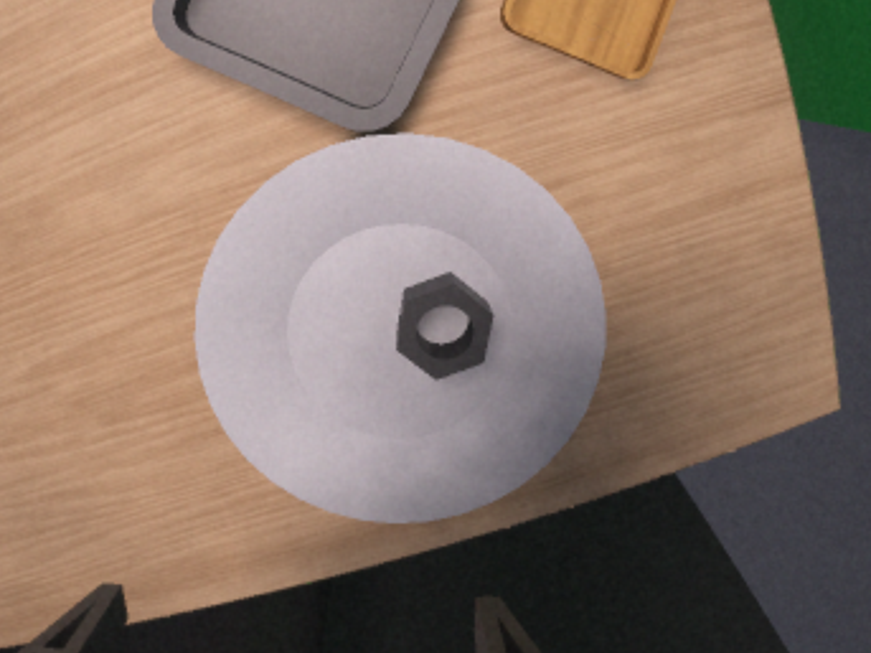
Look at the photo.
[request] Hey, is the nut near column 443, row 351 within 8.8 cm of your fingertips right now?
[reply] no
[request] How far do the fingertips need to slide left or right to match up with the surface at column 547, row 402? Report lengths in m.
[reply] right: 0.072 m
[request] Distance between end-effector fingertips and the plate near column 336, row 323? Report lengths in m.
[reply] around 0.211 m
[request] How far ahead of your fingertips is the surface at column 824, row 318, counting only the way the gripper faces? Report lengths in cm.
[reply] around 21.4 cm
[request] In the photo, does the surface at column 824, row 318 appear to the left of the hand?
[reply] no
